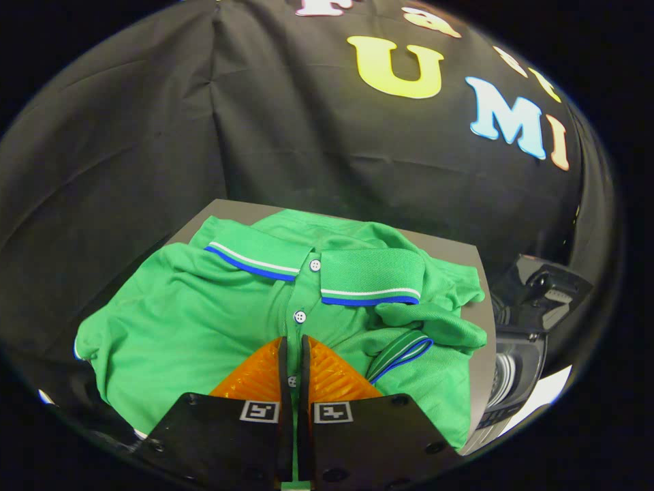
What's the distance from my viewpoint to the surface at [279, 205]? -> Roughly 0.840 metres.
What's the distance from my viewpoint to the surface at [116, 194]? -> Roughly 0.364 metres.
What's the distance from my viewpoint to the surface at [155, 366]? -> Roughly 0.107 metres.
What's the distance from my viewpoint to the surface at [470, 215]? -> Roughly 0.757 metres.
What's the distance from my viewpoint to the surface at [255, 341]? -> Roughly 0.142 metres.
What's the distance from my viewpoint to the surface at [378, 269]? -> Roughly 0.182 metres.
